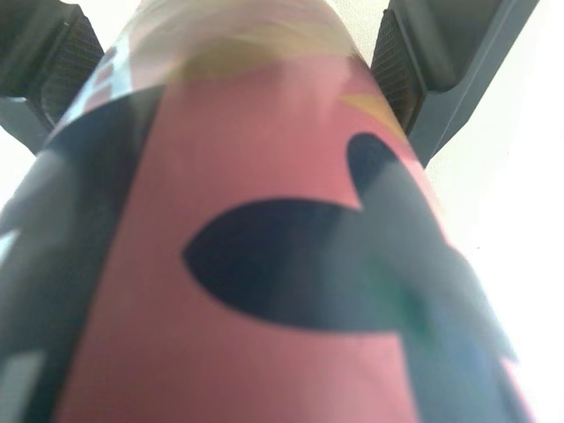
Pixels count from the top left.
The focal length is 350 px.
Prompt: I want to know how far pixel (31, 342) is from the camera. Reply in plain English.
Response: That's 1.4 in.

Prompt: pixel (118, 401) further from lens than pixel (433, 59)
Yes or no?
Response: No.

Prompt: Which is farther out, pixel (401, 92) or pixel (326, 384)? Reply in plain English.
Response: Pixel (401, 92) is the farther one.

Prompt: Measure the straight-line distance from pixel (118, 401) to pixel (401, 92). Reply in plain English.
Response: 2.4 in

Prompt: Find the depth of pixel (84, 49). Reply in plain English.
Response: I'd estimate 2.6 in.

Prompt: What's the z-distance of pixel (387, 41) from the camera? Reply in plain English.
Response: It's about 2.6 in away.

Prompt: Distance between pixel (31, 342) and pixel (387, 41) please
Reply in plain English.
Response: ~2.9 in

